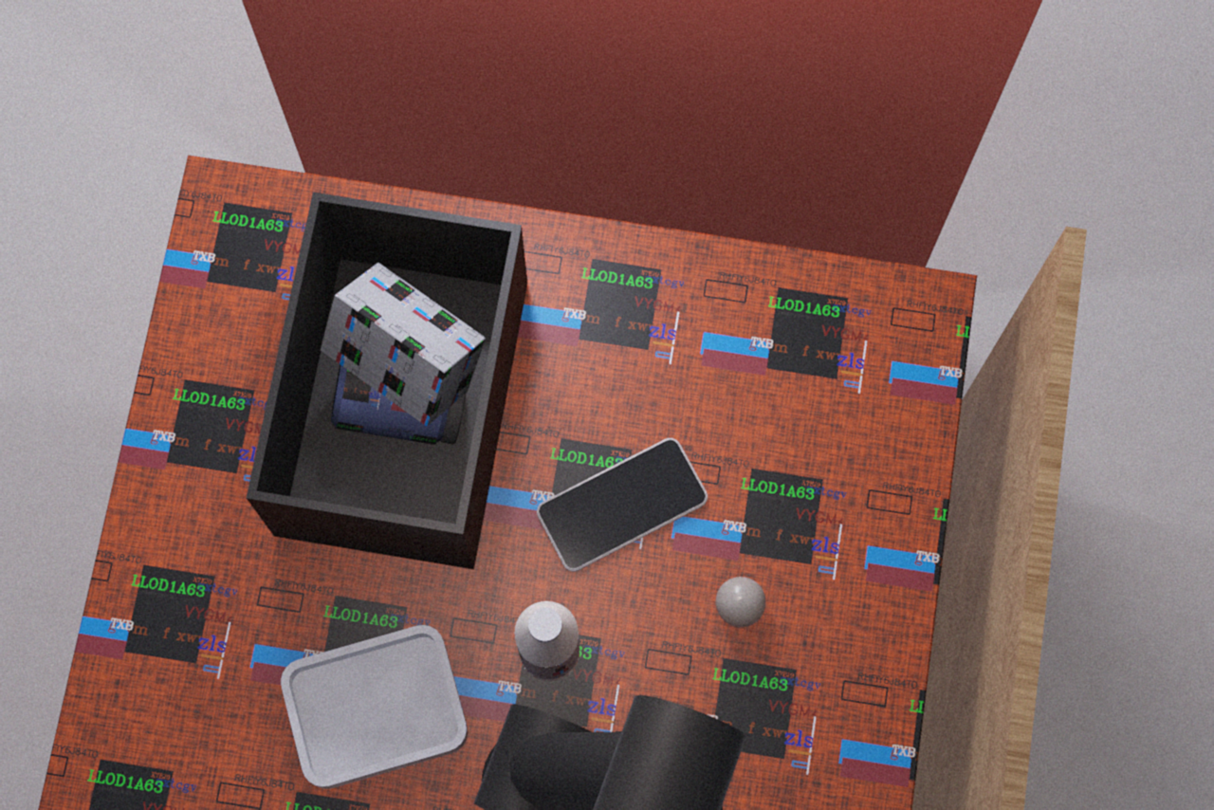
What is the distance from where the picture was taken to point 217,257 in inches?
85.88

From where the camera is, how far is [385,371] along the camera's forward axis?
200.3 cm

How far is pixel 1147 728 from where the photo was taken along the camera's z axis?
284.0 cm

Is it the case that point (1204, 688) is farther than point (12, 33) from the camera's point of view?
No

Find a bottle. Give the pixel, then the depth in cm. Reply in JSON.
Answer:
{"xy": [547, 640], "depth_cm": 191.8}

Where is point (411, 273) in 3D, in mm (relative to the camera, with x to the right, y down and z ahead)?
(-199, -133, 2174)

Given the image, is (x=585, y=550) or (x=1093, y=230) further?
(x=1093, y=230)

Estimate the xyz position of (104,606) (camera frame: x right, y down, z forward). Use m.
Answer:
(-0.489, 0.196, 2.086)

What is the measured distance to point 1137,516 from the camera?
2.917 m

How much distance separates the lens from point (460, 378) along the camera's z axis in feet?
6.600

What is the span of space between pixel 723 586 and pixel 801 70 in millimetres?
607

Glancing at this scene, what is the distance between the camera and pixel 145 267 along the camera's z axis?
3.011m

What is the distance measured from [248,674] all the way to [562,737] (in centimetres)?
43.1

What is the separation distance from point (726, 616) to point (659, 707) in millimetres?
526

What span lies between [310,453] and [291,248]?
21.8 centimetres

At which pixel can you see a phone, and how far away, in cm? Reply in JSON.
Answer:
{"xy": [621, 505], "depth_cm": 210.5}

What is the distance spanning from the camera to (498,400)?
6.768 feet

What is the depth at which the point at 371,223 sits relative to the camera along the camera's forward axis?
2.054 meters

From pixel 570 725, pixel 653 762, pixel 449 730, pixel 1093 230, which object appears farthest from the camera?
pixel 1093 230
